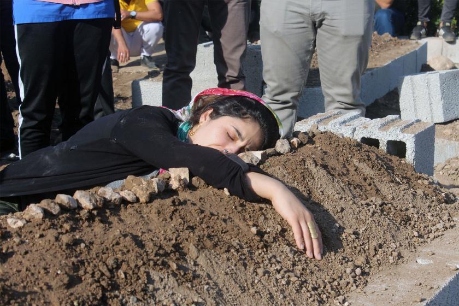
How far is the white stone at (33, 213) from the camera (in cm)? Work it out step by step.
Endpoints: (23, 212), (44, 212)
Actual span ≈ 7.6 cm
Apparent span = 44 − 23 = 21 px
Focal length ≈ 570 px
Distance from the camera = focal length × actual span / apparent span = 570 × 7.6 / 21 = 206.3 cm
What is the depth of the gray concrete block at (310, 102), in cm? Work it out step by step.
Endpoints: (307, 87), (307, 117)
Actual span ≈ 31.7 cm
Apparent span = 117 − 87 = 30 px
Distance from the camera = focal length × actual span / apparent span = 570 × 31.7 / 30 = 602.3 cm
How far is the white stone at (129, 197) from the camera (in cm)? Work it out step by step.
Endpoints: (119, 191), (137, 200)
Actual span ≈ 7.9 cm
Apparent span = √((137 − 119)² + (200 − 191)²) = 20 px
Distance from the camera = focal length × actual span / apparent span = 570 × 7.9 / 20 = 225.2 cm
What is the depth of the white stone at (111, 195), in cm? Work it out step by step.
Endpoints: (99, 188), (120, 202)
Actual span ≈ 10.1 cm
Apparent span = √((120 − 99)² + (202 − 188)²) = 25 px
Distance from the camera = focal length × actual span / apparent span = 570 × 10.1 / 25 = 230.3 cm
